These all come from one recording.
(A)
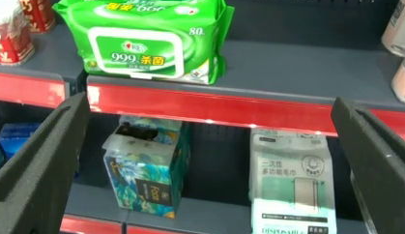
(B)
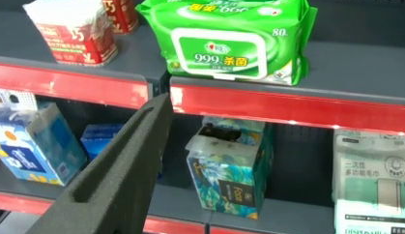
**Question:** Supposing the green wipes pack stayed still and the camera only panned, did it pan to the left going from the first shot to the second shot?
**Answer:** yes

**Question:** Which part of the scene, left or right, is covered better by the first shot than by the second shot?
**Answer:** right

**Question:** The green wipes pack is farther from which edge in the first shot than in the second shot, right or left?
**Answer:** right

